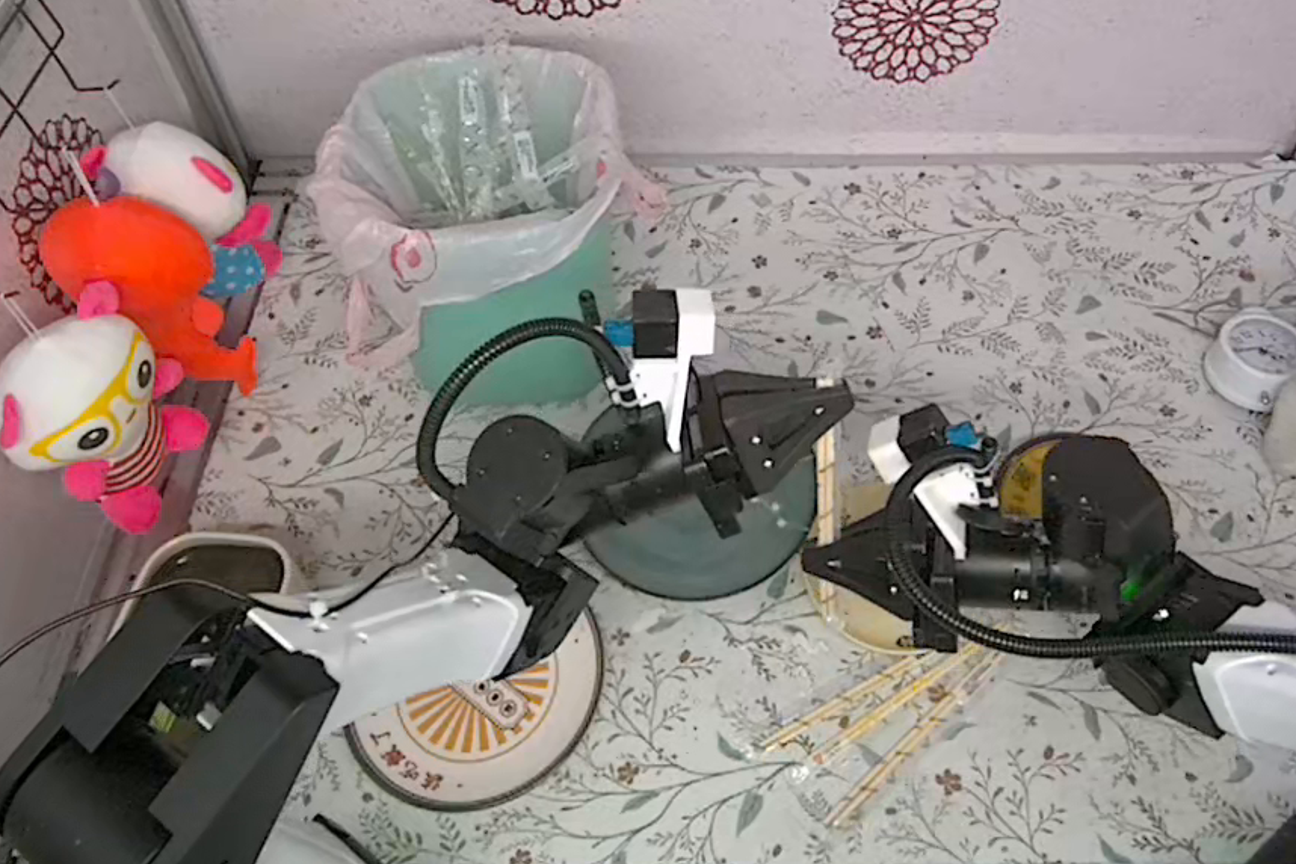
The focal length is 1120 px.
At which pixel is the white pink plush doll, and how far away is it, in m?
(243, 239), 1.044 m
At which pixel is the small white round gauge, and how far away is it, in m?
(1254, 354), 1.031 m
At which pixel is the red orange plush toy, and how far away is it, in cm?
(183, 319), 98.2 cm
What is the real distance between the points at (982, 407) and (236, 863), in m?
0.737
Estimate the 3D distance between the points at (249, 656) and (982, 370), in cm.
74.0
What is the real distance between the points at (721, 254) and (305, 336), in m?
0.419
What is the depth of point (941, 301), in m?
1.126
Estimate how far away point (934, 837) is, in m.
0.810
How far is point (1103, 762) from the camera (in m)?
0.844
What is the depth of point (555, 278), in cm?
84.5
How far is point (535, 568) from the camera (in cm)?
64.3
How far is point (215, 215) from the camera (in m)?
0.985
